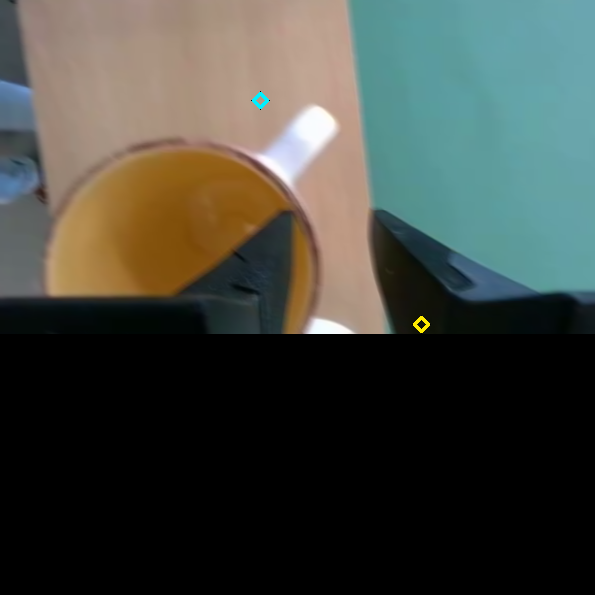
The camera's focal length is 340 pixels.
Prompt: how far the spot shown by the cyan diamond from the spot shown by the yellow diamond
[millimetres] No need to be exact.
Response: 163 millimeters

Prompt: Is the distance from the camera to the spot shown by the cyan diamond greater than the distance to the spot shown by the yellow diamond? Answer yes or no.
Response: yes

